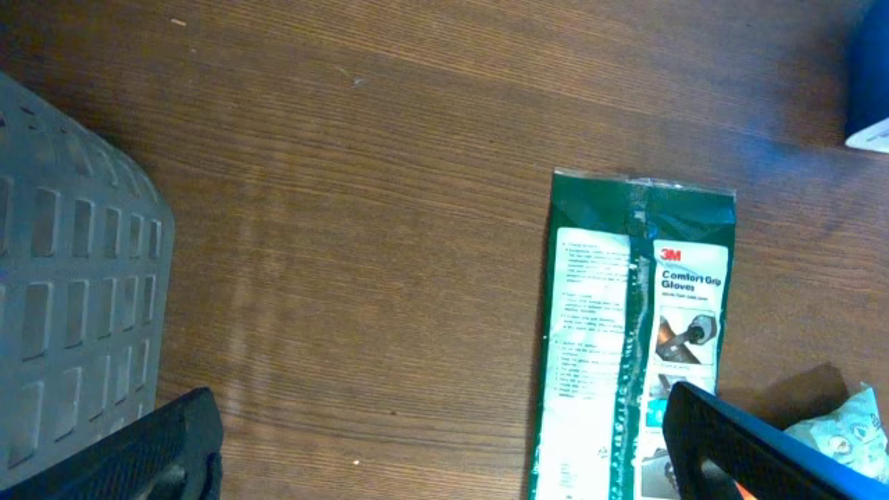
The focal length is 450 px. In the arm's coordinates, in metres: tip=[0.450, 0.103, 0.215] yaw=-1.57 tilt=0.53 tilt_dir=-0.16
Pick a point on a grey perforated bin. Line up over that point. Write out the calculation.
Grey perforated bin: at (85, 210)
Where the gripper would land: (414, 320)
Offset right in the picture ≈ -0.150 m
Offset up in the picture ≈ 0.057 m
Picture right, in the arm's axes = (cos(yaw), sin(yaw)) = (cos(-1.57), sin(-1.57)) = (0.001, -1.000)
Picture up, in the arm's axes = (-sin(yaw), cos(yaw)) = (1.000, 0.001)
Move = offset right × picture right + offset up × picture up = -0.150 × (0.001, -1.000) + 0.057 × (1.000, 0.001) = (0.057, 0.150) m
New position = tip + move = (0.450, 0.103) + (0.057, 0.150) = (0.507, 0.253) m
Length of the move = √(0.057² + 0.150²) = 0.160 m
Lined up before moving (within 0.02 m)? 0.160 ≥ 0.02, so no
